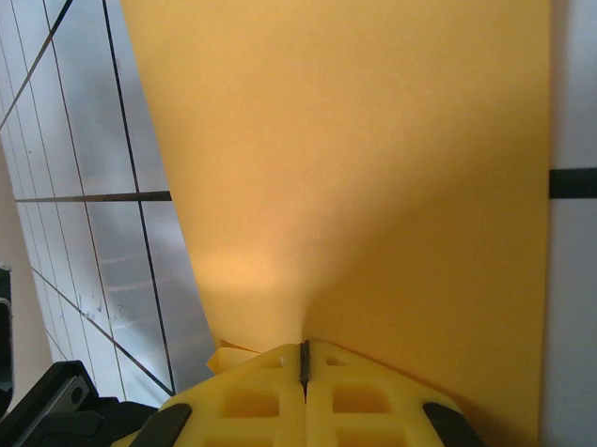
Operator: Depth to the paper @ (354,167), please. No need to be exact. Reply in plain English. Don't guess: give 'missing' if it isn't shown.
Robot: Depth: 0.07 m.
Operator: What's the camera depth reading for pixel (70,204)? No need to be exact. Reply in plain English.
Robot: 0.27 m, roughly.
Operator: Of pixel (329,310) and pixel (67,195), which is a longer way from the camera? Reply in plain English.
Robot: It would be pixel (67,195).
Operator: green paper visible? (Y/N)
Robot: N
